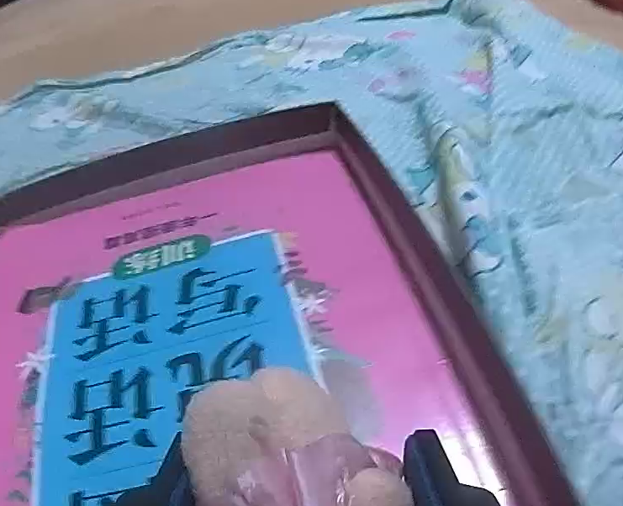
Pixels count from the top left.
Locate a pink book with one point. <167, 341>
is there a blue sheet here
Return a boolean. True
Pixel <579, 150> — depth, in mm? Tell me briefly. Maybe 263 millimeters.
